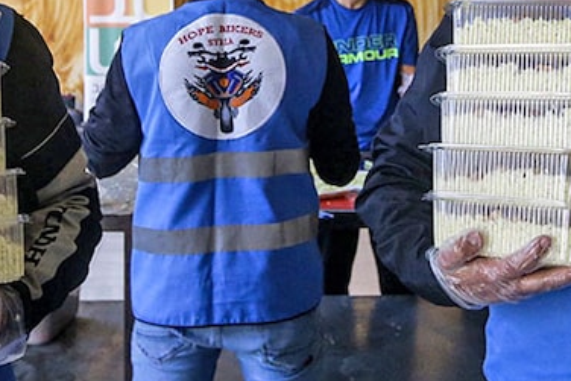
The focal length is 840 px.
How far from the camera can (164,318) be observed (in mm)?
1740

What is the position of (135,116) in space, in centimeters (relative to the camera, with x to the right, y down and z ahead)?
(-33, -16, 181)

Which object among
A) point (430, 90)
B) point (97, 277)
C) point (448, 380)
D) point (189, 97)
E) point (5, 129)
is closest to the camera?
point (5, 129)

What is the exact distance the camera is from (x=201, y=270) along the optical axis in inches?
68.6

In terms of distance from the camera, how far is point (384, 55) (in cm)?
359

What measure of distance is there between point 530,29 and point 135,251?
1031 millimetres

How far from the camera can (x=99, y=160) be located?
190 centimetres

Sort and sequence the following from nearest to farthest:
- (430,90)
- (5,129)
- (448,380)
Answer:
1. (5,129)
2. (430,90)
3. (448,380)

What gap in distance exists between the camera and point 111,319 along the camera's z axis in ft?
9.52

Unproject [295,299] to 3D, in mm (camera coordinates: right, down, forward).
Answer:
(17, 228, 1797)

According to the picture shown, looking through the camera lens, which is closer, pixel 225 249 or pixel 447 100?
pixel 447 100

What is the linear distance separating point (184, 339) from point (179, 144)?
41cm

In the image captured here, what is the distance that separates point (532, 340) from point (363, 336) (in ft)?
4.81

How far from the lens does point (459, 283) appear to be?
3.68 feet

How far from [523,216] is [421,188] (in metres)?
0.26

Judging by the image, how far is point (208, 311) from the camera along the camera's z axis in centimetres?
173

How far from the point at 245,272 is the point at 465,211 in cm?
72

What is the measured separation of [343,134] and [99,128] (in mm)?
550

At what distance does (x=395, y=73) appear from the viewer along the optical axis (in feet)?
11.7

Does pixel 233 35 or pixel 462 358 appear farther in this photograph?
pixel 462 358

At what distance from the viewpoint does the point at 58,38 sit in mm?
6976

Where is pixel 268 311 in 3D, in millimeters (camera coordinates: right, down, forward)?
(-39, 247, 1747)

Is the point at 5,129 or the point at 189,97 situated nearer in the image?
the point at 5,129
